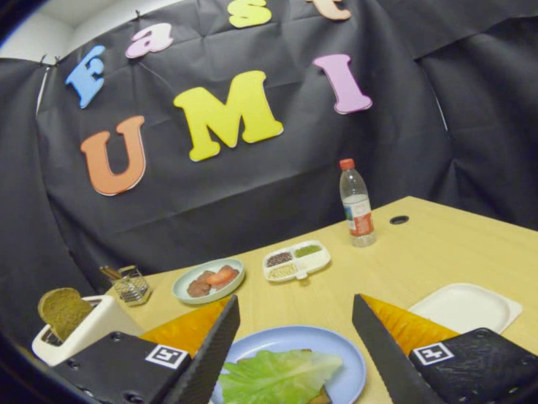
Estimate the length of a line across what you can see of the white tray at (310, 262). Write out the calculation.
Real span ≈ 16.8 cm
Edge pixels: (263, 273), (329, 252)
Apparent span = √((329 − 263)² + (273 − 252)²) = 69 px
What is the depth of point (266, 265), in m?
0.563
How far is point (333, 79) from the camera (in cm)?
83.6
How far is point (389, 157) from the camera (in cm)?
92.8
